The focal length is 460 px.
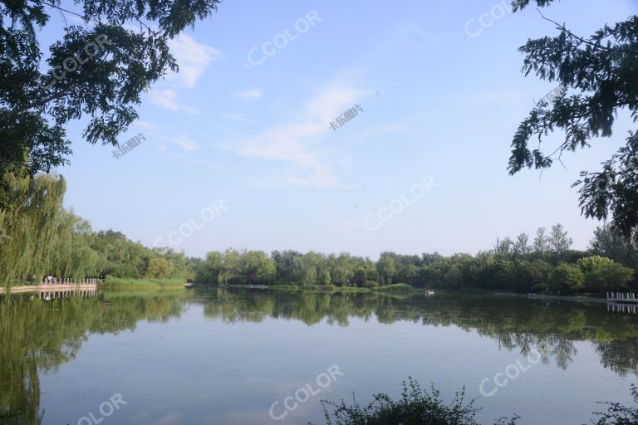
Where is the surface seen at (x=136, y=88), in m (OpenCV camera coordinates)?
(-2.00, -1.36, 5.02)

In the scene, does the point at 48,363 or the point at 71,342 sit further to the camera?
the point at 71,342

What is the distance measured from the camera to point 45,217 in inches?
602

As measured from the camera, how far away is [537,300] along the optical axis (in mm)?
33594

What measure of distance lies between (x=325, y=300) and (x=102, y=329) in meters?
20.3

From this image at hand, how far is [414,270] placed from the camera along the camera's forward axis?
197ft

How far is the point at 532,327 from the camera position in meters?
15.9

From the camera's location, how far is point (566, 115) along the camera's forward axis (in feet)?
13.9

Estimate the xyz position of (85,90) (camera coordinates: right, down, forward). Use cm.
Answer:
(-262, -138, 512)

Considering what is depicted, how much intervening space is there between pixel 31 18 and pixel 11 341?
908 cm

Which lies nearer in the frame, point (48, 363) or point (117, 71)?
point (117, 71)

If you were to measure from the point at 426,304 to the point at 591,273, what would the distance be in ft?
43.3

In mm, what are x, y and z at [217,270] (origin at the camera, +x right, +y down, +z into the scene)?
(-13093, 7428, 58719)

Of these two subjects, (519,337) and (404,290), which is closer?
(519,337)

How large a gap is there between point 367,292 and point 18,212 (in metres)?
39.4

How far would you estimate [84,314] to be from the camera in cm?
1736

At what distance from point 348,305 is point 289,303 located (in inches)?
151

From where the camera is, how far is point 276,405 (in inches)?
263

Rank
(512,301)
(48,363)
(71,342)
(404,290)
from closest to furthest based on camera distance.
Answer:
(48,363) → (71,342) → (512,301) → (404,290)

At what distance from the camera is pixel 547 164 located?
4512mm

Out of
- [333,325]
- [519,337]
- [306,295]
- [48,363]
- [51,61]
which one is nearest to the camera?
[51,61]

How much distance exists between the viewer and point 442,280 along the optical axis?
55.2 meters

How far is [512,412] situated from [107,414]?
5617mm
